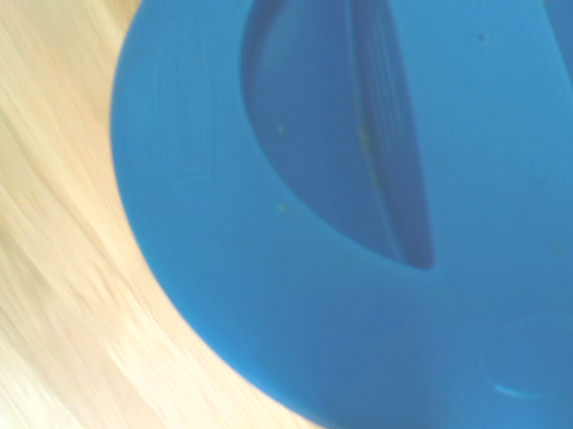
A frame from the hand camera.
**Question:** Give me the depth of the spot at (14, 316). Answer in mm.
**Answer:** 432 mm.

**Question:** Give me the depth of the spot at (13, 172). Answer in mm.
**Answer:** 411 mm.

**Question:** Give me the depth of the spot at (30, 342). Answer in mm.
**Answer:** 440 mm.

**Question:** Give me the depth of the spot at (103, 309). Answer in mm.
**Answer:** 453 mm.

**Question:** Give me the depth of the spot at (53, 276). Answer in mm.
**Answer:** 435 mm.

